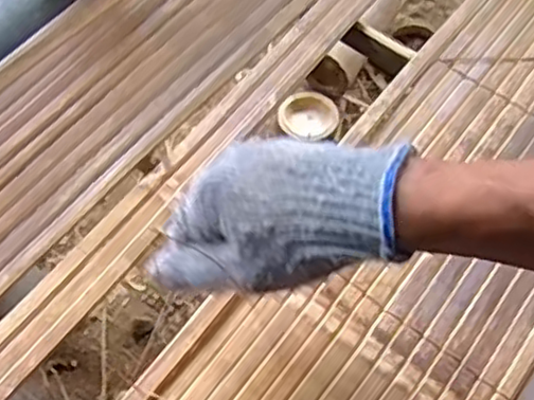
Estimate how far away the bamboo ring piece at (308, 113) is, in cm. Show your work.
Opposite edges: (275, 116), (340, 116)
True size ≈ 8.6 cm
Size in the image = 340 - 275 = 65 px
Focal length ≈ 740 px
Distance from the camera = focal length × true size / size in the image = 740 × 8.6 / 65 = 97.9 cm
